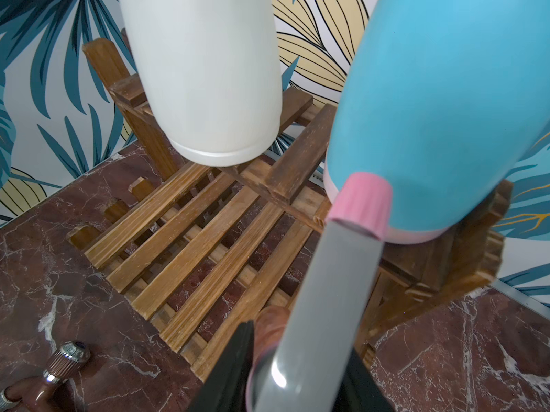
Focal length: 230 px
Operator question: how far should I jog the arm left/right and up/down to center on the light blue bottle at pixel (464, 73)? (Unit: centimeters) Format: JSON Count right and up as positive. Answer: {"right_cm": 5.0, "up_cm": 8.9}
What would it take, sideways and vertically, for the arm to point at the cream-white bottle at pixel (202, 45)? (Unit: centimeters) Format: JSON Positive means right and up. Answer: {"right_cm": -3.9, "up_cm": 10.0}
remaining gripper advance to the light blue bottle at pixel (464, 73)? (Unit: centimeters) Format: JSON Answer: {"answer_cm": 1.3}
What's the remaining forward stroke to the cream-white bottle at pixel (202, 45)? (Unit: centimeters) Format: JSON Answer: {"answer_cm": 5.8}
